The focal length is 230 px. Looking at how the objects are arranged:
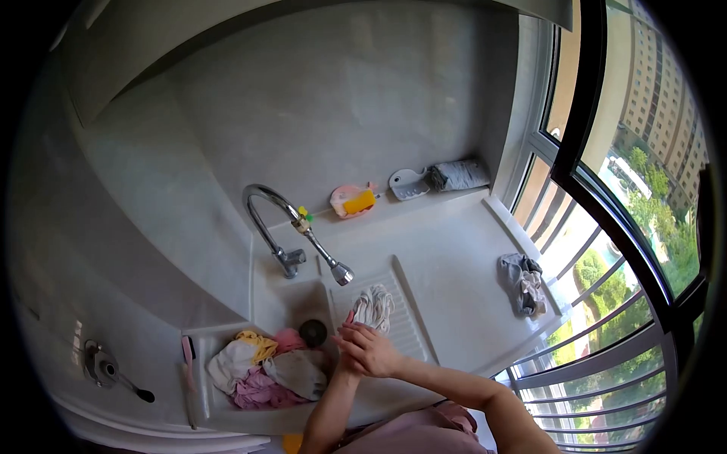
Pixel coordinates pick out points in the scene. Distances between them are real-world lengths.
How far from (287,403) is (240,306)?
317 mm

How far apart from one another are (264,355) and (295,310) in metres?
0.259

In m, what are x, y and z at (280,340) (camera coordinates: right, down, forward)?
(-0.258, 0.384, 0.669)

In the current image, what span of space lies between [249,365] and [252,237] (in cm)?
44.6

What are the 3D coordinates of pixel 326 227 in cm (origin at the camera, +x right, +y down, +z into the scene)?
(-10.6, 1.3, 76.7)

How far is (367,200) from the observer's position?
776 mm

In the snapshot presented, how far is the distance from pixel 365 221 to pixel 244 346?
554 millimetres

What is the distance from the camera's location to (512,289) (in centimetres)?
54.6

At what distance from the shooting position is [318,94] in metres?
0.704

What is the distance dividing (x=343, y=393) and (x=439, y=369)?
0.202 meters

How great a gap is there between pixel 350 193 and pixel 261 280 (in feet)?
1.371

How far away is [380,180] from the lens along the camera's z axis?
794 millimetres

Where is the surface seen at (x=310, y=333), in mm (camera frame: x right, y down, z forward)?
(-182, 418, 800)

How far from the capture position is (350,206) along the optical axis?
0.775m

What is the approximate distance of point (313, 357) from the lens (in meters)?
0.643

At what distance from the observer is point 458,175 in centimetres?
76.5

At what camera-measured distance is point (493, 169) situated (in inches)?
28.46

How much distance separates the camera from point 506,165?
2.258ft

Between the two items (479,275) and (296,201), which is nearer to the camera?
(479,275)

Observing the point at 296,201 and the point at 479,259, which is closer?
the point at 479,259
